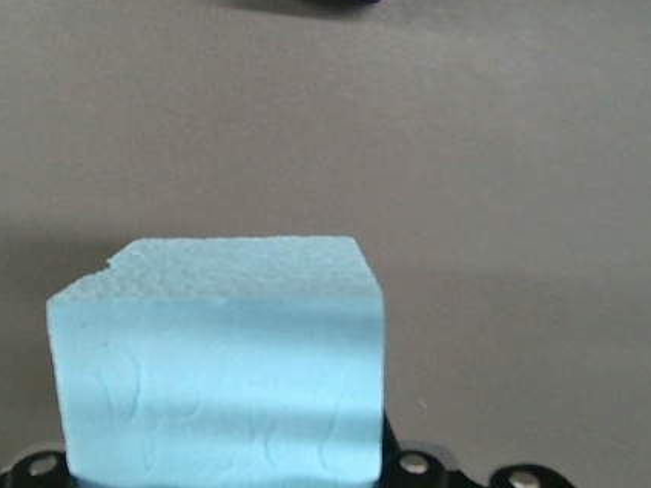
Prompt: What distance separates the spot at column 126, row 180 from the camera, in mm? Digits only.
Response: 288

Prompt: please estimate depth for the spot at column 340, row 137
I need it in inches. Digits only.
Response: 11.7

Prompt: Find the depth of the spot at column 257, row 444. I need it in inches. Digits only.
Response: 4.1

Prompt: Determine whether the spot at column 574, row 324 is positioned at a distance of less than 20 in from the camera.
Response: yes

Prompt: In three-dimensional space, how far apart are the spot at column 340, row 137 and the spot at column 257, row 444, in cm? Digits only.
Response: 21.4

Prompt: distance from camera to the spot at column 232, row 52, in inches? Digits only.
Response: 11.1

